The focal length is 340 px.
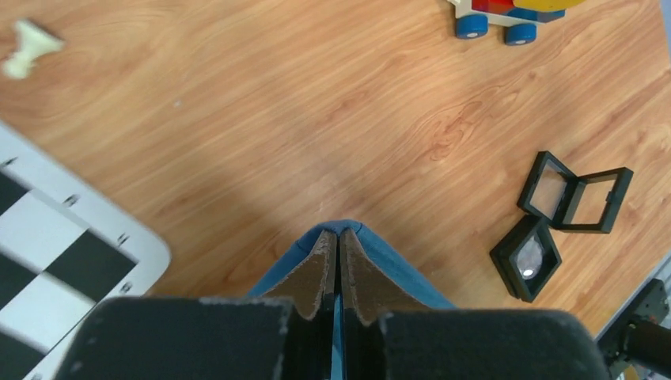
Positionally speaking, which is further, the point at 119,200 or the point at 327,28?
the point at 327,28

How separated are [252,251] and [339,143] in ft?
0.36

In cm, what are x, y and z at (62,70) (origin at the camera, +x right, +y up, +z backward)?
(-17.0, 7.4, -20.5)

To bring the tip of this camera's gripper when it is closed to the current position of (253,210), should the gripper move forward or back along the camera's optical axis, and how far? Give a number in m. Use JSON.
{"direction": "forward", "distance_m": 0.112}

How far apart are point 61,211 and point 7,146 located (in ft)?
0.15

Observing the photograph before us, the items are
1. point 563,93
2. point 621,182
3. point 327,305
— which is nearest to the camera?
point 327,305

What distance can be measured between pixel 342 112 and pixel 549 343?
0.26m

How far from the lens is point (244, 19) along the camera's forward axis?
9.59 inches

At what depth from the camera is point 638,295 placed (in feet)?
1.66

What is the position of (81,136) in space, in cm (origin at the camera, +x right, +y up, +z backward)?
(-16.3, 3.6, -21.2)

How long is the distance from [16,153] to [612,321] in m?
0.68

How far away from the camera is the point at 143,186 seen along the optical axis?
0.753 feet

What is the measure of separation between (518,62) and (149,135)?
354mm

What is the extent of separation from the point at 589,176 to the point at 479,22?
0.22 meters

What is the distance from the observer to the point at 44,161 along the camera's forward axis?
20.5cm

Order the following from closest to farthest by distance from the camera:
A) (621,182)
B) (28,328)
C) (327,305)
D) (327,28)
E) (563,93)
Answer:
(327,305), (28,328), (327,28), (621,182), (563,93)

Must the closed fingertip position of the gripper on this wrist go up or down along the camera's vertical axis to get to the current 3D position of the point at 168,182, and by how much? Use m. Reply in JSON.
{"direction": "up", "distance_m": 0.025}

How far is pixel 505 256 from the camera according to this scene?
0.36 meters

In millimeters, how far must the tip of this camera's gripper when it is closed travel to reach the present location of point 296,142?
137

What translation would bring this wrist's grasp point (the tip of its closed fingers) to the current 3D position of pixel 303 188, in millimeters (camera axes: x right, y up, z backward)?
(-29, 22, -126)

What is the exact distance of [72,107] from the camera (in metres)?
0.21

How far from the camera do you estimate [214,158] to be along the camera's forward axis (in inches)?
9.68

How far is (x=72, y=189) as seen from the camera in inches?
8.35

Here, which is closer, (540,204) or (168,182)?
(168,182)

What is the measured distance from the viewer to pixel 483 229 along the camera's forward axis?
362 millimetres

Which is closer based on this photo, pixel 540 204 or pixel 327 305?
pixel 327 305

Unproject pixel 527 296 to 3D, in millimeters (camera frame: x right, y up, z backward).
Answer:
(200, -111, -366)
